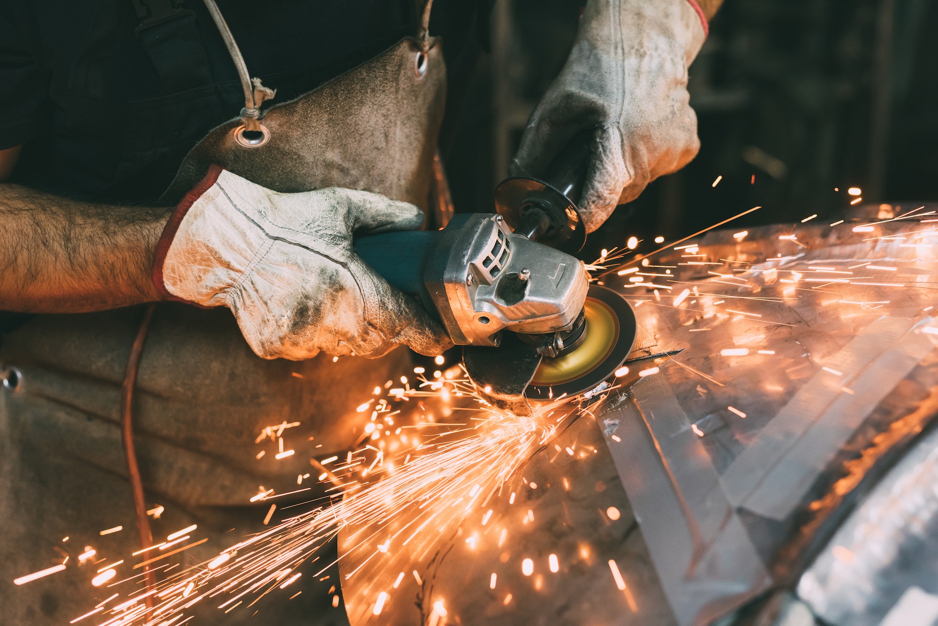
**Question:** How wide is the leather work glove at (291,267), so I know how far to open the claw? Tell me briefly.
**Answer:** Width-wise, the leather work glove at (291,267) comes in at 12.9 centimetres.

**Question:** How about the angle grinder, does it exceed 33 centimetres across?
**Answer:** no

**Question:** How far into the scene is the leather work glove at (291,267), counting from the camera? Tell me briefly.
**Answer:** From the lens, the leather work glove at (291,267) is about 49.9 centimetres away.

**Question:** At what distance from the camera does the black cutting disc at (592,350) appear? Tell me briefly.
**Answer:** The depth of the black cutting disc at (592,350) is 50.7 centimetres.

